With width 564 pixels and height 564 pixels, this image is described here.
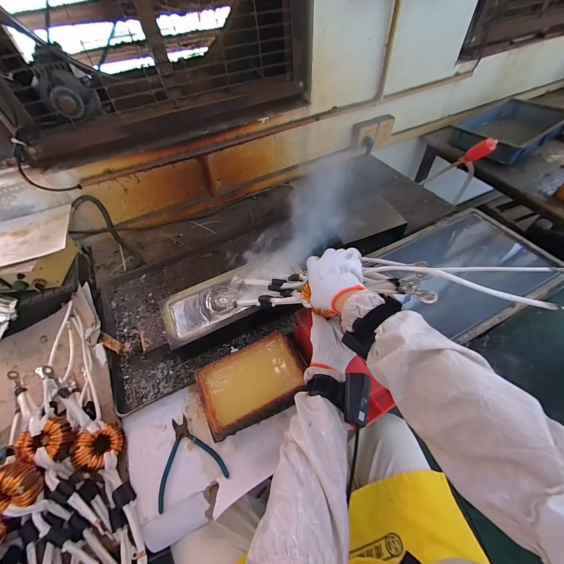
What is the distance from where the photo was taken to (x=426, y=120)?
4.051ft

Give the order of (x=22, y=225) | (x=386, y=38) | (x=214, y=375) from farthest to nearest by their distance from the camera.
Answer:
(x=386, y=38), (x=22, y=225), (x=214, y=375)

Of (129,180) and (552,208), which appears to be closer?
(129,180)

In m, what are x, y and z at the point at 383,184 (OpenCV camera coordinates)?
(0.375, -0.364, 0.983)

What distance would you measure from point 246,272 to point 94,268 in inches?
21.12

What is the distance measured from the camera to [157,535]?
45.3 centimetres

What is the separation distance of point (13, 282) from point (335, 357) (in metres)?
0.830

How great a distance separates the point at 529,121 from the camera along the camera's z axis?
1240 millimetres

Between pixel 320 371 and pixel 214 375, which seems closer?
pixel 320 371

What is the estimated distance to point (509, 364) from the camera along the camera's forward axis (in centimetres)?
139.4

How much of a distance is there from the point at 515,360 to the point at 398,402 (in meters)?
1.595

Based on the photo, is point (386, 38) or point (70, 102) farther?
point (386, 38)

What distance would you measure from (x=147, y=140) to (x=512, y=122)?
1.632 metres

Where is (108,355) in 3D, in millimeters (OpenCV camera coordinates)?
(-403, 172, 616)

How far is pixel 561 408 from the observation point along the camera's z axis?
48.30 inches

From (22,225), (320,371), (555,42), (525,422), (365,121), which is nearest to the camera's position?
(525,422)

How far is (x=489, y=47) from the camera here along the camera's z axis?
1.080 metres

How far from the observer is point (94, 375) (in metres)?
0.621

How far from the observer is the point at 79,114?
2.328ft

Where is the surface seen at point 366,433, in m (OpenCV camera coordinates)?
(0.192, 0.344, 0.602)

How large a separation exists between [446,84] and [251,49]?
884 millimetres

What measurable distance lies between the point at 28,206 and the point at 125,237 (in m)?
0.250

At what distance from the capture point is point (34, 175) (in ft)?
2.383
